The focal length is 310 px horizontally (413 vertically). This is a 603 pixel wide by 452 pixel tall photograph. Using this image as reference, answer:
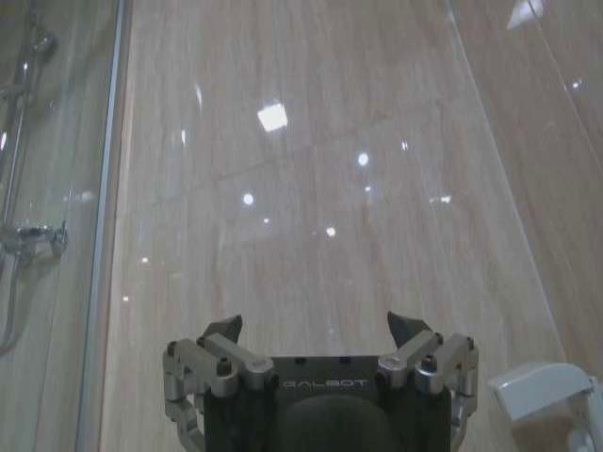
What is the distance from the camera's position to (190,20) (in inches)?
41.00

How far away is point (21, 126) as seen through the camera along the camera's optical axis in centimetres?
109.6

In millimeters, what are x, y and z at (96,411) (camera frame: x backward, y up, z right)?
(-805, -363, -557)

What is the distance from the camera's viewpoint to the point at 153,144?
3.213ft

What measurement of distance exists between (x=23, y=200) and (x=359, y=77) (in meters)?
1.176

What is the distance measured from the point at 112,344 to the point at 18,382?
11.73 inches

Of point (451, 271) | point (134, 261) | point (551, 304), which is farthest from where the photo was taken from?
point (134, 261)

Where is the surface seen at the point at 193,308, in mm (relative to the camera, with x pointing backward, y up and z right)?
(-836, -159, -305)

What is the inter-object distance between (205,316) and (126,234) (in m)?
0.353

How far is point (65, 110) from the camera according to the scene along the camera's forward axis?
40.69 inches

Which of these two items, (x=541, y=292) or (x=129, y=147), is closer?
(x=541, y=292)

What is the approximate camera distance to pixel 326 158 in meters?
0.793

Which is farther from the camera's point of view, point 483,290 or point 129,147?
point 129,147

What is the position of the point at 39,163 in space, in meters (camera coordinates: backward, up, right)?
(-1.058, 0.179, -0.933)

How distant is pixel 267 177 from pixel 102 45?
756 millimetres

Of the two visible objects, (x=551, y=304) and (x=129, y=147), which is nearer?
(x=551, y=304)

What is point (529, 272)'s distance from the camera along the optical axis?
599 millimetres

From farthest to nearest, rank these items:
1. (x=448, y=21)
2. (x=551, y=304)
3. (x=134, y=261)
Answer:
(x=134, y=261)
(x=448, y=21)
(x=551, y=304)

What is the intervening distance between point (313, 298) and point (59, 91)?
1061 mm

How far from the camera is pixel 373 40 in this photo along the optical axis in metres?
0.828

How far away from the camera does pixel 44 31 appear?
1163 mm

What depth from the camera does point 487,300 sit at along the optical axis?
2.037 ft

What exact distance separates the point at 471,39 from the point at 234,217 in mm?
679
